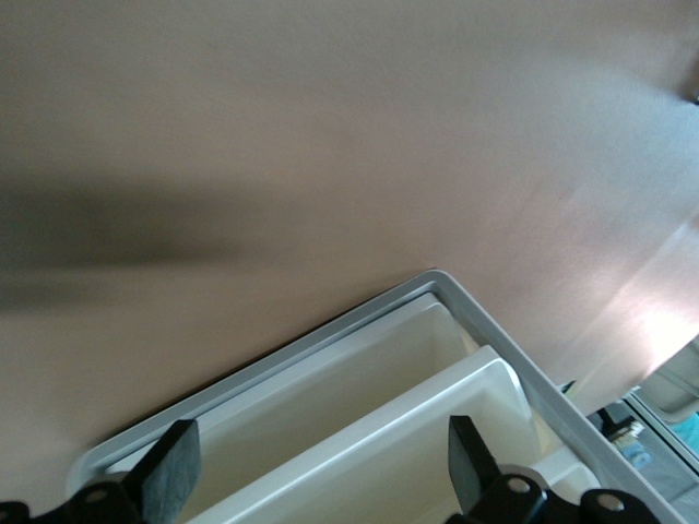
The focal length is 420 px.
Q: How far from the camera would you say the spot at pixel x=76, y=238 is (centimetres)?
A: Around 18.7 cm
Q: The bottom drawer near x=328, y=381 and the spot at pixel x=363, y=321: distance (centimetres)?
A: Around 4.9 cm
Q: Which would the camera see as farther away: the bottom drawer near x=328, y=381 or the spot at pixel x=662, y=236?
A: The spot at pixel x=662, y=236
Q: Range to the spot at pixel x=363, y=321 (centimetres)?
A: Around 30.8 cm
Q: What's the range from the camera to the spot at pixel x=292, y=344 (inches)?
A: Around 12.0 in
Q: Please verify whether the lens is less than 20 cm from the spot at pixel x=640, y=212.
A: No
